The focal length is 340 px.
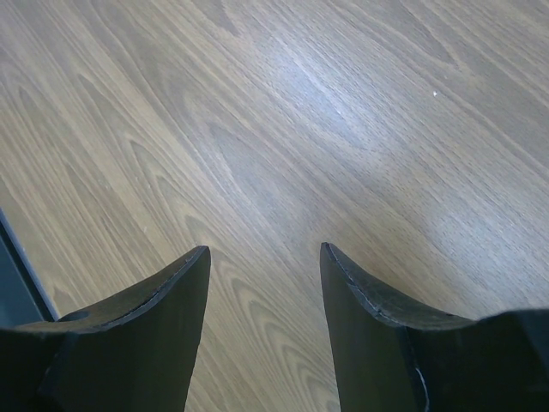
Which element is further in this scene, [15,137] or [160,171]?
[15,137]

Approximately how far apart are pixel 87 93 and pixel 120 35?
0.209ft

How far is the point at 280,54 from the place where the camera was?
24.7cm

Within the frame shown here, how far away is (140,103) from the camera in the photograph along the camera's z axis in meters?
0.298

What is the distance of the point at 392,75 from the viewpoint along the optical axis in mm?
218

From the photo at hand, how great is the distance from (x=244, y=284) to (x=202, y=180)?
3.49 inches

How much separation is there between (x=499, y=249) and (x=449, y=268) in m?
0.029

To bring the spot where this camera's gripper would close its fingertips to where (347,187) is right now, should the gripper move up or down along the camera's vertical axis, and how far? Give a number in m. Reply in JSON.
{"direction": "up", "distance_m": 0.033}

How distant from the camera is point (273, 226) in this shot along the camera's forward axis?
24.9cm

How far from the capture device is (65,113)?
0.335 m

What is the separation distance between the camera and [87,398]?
59mm

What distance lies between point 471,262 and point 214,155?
193 mm

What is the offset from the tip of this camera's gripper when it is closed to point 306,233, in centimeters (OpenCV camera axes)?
(2.7, -0.1, 9.0)

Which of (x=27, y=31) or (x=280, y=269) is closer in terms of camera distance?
(x=280, y=269)

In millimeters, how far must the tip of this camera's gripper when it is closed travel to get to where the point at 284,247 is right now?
97

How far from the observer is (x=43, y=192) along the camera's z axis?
34.7 centimetres

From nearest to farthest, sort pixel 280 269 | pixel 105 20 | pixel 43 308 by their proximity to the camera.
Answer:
pixel 280 269
pixel 105 20
pixel 43 308

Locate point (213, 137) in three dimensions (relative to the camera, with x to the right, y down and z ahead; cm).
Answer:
(-5.0, -5.6, 26.9)

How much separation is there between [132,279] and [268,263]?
0.134 metres

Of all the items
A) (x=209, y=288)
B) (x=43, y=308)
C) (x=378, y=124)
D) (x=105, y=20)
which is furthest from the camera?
(x=43, y=308)

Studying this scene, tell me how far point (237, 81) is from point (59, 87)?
0.205 metres

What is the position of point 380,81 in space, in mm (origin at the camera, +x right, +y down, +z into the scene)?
(68, -83, 220)

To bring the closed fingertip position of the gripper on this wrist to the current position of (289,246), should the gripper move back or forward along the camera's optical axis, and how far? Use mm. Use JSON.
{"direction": "forward", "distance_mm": 95}

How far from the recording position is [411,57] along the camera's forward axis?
0.700 ft

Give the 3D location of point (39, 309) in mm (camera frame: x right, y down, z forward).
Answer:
(-247, 105, 349)

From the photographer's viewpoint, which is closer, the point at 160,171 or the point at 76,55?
the point at 160,171

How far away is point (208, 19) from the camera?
272mm
